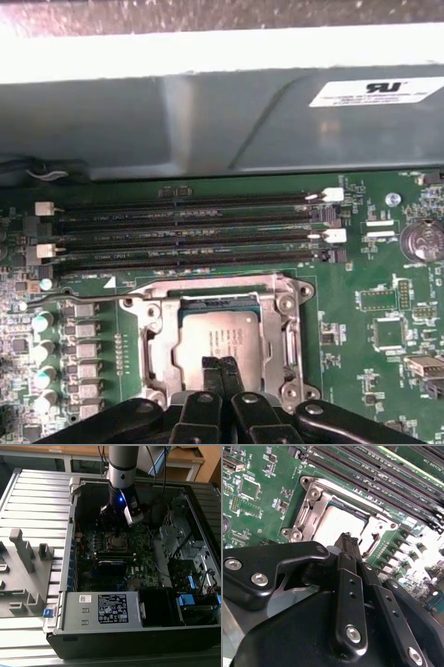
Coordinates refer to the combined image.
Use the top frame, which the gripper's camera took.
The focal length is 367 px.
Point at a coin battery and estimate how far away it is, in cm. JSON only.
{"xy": [423, 240], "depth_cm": 19.3}
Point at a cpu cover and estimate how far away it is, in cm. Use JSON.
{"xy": [290, 324], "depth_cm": 18.9}
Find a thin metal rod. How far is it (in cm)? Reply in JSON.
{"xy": [78, 298], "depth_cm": 18.9}
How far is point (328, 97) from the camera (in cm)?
9.2
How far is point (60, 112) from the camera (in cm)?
10.8
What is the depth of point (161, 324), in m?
0.19
